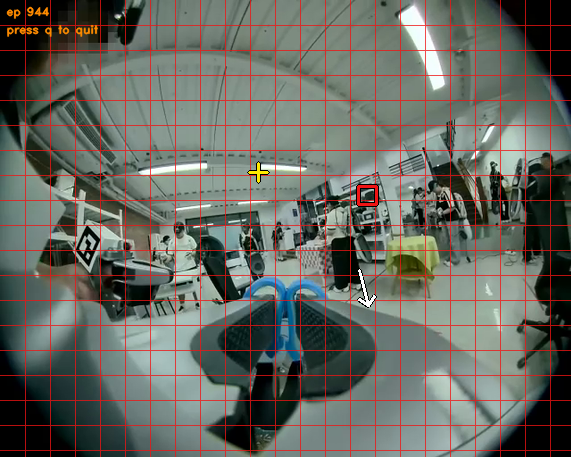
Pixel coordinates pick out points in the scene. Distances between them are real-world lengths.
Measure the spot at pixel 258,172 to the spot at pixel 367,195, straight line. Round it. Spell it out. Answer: Nine feet
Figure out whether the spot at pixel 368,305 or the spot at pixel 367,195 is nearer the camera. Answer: The spot at pixel 368,305
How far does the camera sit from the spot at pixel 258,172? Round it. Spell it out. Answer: Eleven feet
